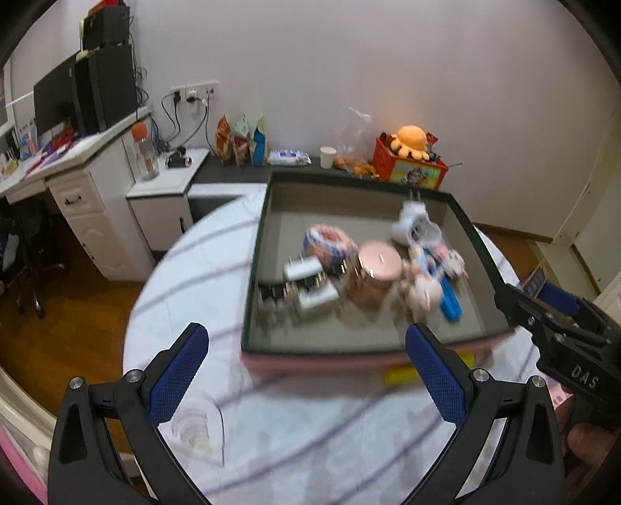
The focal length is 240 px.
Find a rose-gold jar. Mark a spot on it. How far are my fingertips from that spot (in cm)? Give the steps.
Where the fingertips would meet: at (304, 318), depth: about 13.1 cm
Rose-gold jar: at (378, 265), depth: about 21.3 cm
Ahead = object depth - fingertip depth = 21.3 - 13.1 = 8.2 cm
Right of the fingertips: about 6.8 cm
Down from the fingertips: about -2.6 cm
Total distance = sqrt(ahead^2 + right^2 + down^2) = sqrt(8.2^2 + 6.8^2 + (-2.6)^2) = 11.0 cm
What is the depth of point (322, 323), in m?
0.227
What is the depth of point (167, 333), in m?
0.200
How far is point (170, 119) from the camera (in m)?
0.903
